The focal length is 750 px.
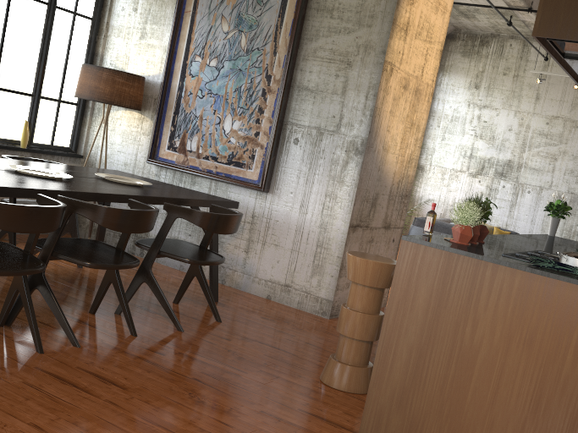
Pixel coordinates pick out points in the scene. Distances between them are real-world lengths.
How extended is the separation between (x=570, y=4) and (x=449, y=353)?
204 cm

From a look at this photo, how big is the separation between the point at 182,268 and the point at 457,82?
11915 millimetres

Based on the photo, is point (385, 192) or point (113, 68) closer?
point (385, 192)

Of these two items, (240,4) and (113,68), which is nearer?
(240,4)

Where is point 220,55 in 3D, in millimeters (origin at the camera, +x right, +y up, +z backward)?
(-751, 1768, -8240)

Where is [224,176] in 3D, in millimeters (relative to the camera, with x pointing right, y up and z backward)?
(-700, 438, -8185)

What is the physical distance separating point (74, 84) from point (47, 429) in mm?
6037

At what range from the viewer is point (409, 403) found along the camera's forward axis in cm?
438

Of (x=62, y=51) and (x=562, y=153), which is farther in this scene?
(x=562, y=153)

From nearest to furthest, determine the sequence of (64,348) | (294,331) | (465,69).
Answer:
(64,348) < (294,331) < (465,69)

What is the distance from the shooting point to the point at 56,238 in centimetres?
517

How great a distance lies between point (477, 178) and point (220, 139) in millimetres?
11235

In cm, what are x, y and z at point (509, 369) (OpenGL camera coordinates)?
(121, -84, -410)

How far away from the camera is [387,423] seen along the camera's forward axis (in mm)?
4452

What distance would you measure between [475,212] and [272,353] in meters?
2.15

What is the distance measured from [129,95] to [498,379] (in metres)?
5.59

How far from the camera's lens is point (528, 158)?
17522mm

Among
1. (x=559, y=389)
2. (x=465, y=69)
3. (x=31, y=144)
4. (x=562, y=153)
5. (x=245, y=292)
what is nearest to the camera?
(x=559, y=389)

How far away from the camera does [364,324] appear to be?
5.35 meters

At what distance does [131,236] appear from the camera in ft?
29.2

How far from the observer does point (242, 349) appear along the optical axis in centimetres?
590

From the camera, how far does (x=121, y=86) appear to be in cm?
826

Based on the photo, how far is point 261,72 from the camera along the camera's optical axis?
7.97m
